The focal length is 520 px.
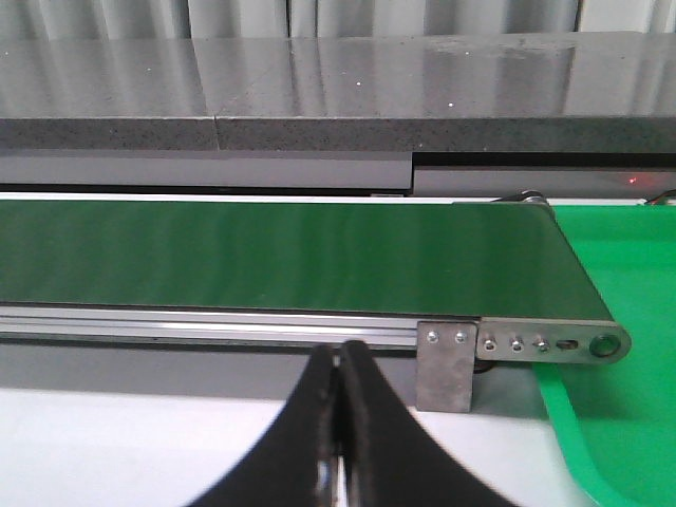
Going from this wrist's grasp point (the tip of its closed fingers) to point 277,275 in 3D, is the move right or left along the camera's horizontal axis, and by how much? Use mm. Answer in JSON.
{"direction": "left", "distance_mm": 41}

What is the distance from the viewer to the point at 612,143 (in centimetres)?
54.7

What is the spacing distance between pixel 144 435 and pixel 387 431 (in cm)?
29.0

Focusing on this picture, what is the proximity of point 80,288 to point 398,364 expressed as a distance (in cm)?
22.0

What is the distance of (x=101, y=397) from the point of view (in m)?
0.352

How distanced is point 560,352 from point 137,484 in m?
0.249

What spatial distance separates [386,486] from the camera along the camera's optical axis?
6.4 cm

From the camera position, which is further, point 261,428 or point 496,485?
point 261,428

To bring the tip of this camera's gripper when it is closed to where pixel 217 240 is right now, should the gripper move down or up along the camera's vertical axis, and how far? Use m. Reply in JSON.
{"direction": "up", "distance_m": 0.033}

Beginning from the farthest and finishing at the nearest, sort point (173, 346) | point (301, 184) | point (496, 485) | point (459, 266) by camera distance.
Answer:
point (301, 184)
point (173, 346)
point (459, 266)
point (496, 485)

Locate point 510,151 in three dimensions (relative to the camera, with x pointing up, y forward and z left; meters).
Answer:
(0.097, 0.563, -0.190)

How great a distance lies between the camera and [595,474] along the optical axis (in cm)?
25.5

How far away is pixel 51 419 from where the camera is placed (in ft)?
1.102

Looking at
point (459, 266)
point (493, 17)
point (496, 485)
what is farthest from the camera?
point (493, 17)

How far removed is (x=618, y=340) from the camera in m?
0.291

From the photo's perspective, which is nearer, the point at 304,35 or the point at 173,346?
the point at 173,346

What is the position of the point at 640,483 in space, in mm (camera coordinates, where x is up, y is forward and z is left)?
(-130, 280, -164)

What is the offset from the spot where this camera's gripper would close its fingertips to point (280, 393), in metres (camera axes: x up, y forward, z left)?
(-0.071, 0.235, 0.040)

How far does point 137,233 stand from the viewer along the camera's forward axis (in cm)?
40.2

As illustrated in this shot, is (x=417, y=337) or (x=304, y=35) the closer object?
(x=417, y=337)

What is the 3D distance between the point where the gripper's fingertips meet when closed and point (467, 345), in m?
0.205

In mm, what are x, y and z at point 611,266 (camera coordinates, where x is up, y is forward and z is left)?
(-23, 466, -245)

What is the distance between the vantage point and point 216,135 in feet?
1.931

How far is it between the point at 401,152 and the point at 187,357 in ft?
1.089

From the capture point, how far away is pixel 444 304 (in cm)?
31.1

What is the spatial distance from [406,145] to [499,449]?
1.151ft

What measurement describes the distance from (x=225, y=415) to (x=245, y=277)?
8.9 centimetres
